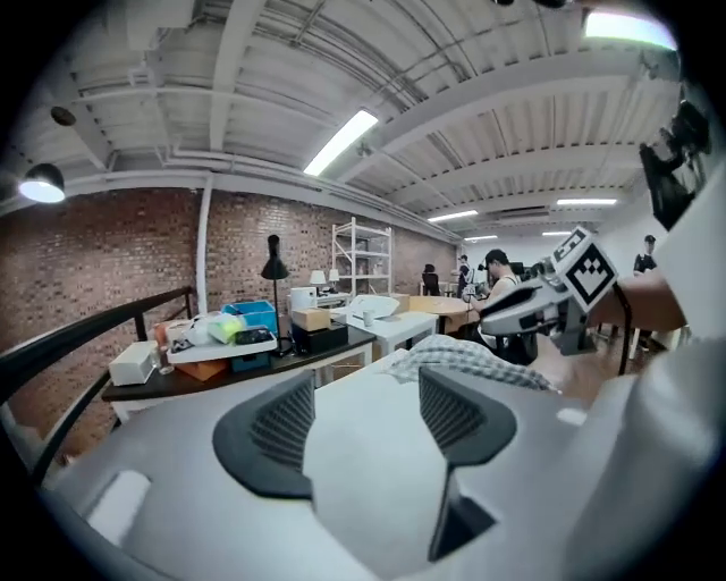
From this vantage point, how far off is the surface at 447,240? Close to 5.89 m.
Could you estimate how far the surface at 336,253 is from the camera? That's 3.14 m.
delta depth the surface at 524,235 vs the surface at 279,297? Depth difference is 1.60 m.
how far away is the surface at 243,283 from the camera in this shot Depth: 2.22 m.
